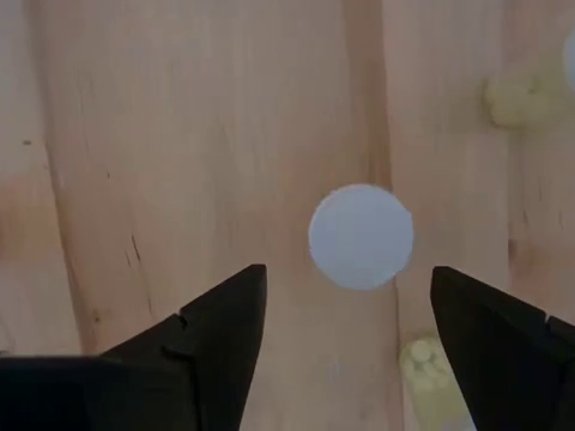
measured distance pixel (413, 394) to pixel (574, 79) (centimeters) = 14.1
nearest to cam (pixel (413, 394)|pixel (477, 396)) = pixel (477, 396)
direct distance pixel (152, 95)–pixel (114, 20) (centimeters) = 3.2
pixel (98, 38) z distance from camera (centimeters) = 16.2
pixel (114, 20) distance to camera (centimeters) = 16.0
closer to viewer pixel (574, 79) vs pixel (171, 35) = pixel (574, 79)
